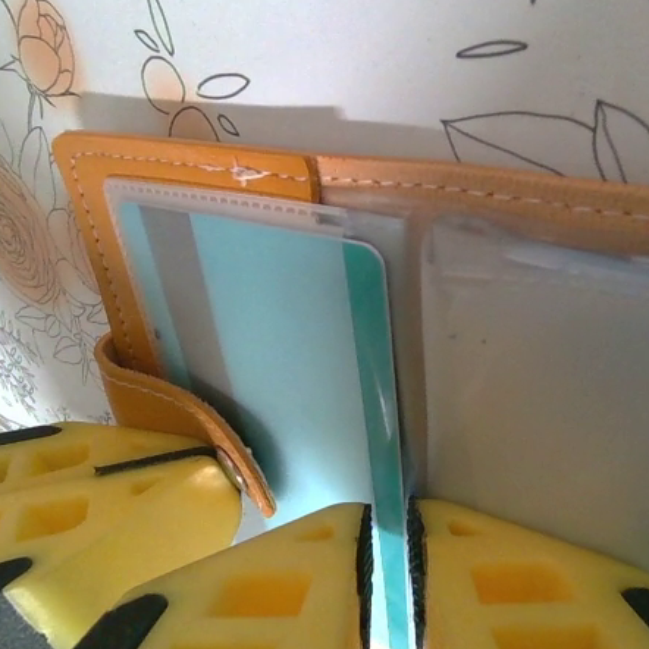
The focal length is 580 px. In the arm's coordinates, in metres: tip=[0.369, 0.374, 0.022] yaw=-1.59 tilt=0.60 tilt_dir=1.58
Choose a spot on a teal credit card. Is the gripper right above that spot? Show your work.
Teal credit card: pixel (270, 316)
Spot straight below the gripper: (394, 522)
Offset right in the picture ≈ -0.021 m
Offset up in the picture ≈ 0.034 m
Picture right, in the arm's axes = (cos(yaw), sin(yaw)) = (cos(-1.59), sin(-1.59)) = (-0.019, -1.000)
Picture up, in the arm's axes = (-sin(yaw), cos(yaw)) = (1.000, -0.019)
Move = offset right * picture right + offset up * picture up = -0.021 * (-0.019, -1.000) + 0.034 * (1.000, -0.019) = (0.034, 0.020) m
Target = tip + move = (0.369, 0.374) + (0.034, 0.020) = (0.403, 0.394) m
Length of the move = sqrt(0.034^2 + 0.020^2) = 0.039 m
Lined up (within 0.02 m)? 0.039 >= 0.02, so no
